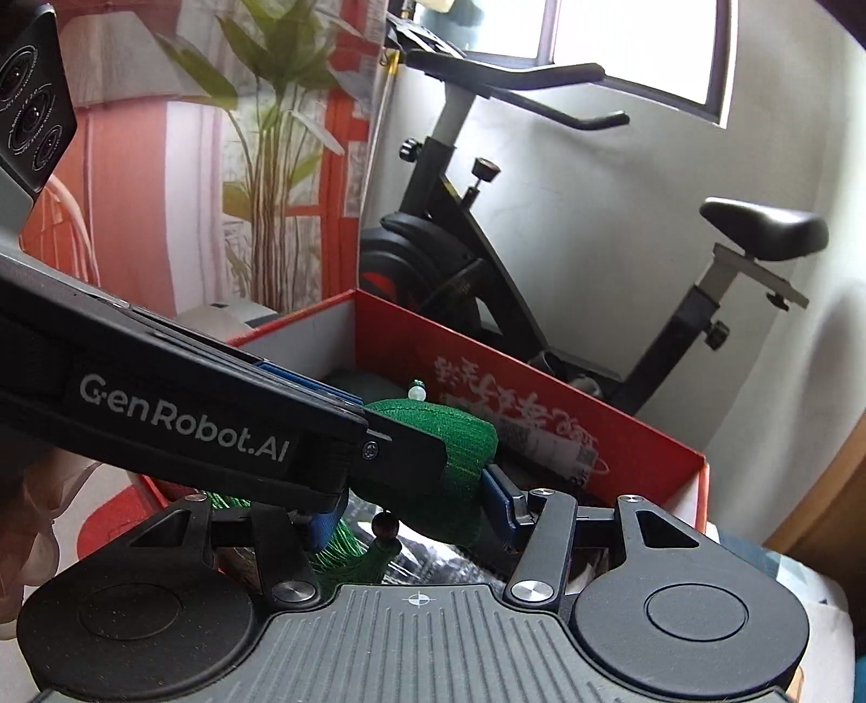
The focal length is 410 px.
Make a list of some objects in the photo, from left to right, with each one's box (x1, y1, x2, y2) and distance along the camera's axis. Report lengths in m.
- red cardboard box: [233, 290, 709, 531], 0.252 m
- clear plastic bag: [343, 494, 504, 594], 0.208 m
- black exercise bike: [359, 16, 829, 414], 0.823 m

